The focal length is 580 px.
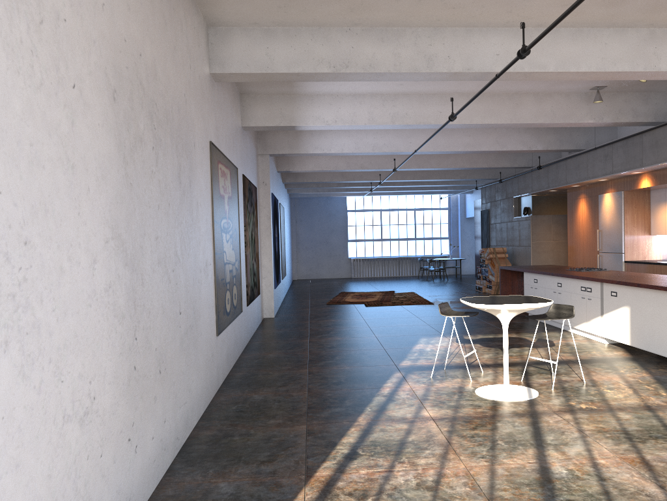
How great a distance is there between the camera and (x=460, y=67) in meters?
6.57

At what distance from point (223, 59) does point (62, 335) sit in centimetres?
468

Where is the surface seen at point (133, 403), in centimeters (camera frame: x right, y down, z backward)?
(-131, 81, -335)

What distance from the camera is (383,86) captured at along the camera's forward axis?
8957 millimetres

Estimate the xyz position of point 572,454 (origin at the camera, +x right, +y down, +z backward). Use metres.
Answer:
(1.55, 1.37, -4.15)

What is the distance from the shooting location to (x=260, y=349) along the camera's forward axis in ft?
28.4

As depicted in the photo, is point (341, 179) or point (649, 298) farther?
point (341, 179)

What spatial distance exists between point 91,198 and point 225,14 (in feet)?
12.9

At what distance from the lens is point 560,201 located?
15402 millimetres

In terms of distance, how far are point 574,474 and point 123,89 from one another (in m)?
3.71

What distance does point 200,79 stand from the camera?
5.81 m

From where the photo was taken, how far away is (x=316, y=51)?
21.1 feet

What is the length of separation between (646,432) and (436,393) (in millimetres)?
1996

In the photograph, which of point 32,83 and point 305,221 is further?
point 305,221

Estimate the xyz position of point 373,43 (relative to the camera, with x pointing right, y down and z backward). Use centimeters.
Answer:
(17, -247, -648)

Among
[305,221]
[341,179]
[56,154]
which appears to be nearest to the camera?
[56,154]

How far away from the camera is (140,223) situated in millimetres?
3598

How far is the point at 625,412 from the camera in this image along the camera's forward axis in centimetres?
509

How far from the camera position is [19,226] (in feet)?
6.89

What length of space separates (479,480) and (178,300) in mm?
2605

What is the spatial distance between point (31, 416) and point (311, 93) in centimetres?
786

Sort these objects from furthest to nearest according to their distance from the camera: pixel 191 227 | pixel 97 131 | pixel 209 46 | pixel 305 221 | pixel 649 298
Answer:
1. pixel 305 221
2. pixel 649 298
3. pixel 209 46
4. pixel 191 227
5. pixel 97 131
